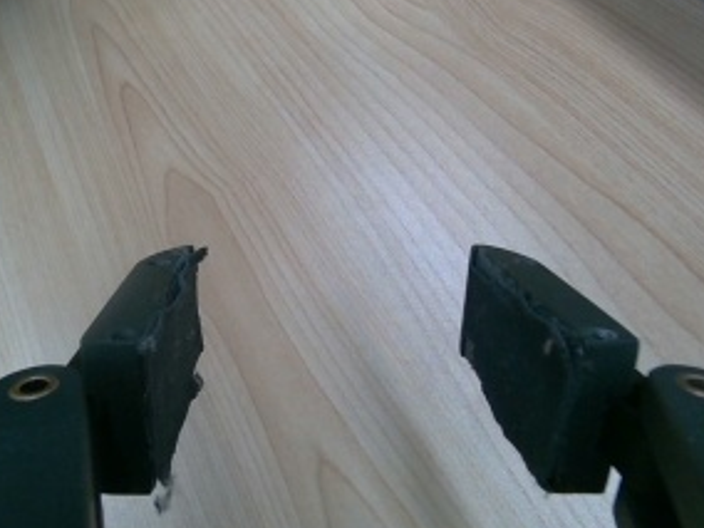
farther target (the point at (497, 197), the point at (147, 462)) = point at (497, 197)
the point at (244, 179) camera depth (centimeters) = 20.8
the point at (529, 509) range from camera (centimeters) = 15.3
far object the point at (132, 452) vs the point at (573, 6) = point at (573, 6)
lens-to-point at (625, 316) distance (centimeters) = 17.2
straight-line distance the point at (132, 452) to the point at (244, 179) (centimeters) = 15.1
